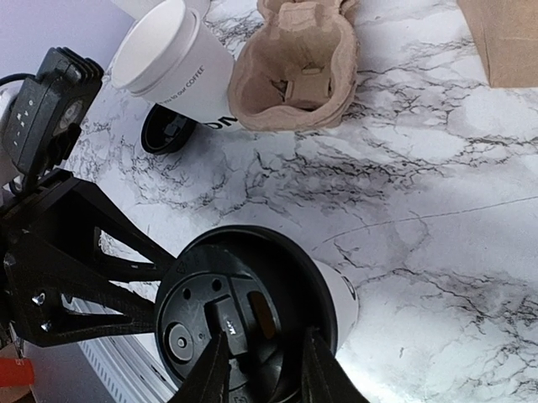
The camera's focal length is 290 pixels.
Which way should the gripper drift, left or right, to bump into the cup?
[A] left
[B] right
A
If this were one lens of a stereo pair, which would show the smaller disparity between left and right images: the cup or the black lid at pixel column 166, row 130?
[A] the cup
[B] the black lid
B
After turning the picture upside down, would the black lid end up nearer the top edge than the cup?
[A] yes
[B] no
A
